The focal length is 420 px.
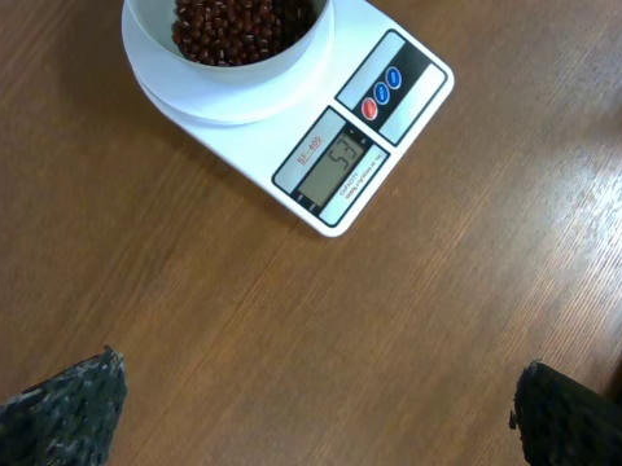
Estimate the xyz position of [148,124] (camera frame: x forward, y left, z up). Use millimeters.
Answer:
(319, 121, 81)

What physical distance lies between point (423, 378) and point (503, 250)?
0.109 metres

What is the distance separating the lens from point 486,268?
0.300 meters

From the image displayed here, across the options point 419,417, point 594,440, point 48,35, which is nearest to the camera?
point 594,440

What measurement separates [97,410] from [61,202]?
10.74 inches

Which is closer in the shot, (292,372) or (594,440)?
(594,440)

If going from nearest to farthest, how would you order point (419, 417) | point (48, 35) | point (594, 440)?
point (594, 440), point (419, 417), point (48, 35)

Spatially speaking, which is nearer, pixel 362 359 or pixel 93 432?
pixel 93 432

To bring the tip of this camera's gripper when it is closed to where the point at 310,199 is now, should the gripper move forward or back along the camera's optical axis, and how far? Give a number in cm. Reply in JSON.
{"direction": "forward", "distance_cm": 19.5}

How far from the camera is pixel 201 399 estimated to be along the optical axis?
29.4 centimetres

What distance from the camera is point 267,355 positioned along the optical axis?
0.972 feet

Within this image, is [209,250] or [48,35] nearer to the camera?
[209,250]

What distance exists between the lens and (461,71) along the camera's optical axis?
31.8 cm

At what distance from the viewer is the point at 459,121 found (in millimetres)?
313

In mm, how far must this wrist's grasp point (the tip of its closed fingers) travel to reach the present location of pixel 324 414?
216

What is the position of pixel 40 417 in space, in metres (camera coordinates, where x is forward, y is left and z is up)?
(0.070, 0.044, -0.030)

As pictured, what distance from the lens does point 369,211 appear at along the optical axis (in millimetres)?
307

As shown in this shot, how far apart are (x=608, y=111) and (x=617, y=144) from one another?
0.026 meters

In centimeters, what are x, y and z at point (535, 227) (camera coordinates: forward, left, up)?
(30.3, -16.6, 0.4)

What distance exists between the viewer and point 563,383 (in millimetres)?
80

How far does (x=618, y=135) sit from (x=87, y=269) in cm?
40.8

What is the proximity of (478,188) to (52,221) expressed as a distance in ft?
1.028

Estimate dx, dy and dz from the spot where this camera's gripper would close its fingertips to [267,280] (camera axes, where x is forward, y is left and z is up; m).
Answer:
(0.207, 0.034, 0.000)

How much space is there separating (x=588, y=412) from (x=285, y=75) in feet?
0.830

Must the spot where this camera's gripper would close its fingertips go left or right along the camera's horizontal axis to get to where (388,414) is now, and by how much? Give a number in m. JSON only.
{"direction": "right", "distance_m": 0.051}

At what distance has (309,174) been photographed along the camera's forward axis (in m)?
0.291

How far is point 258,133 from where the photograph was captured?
29.1 centimetres
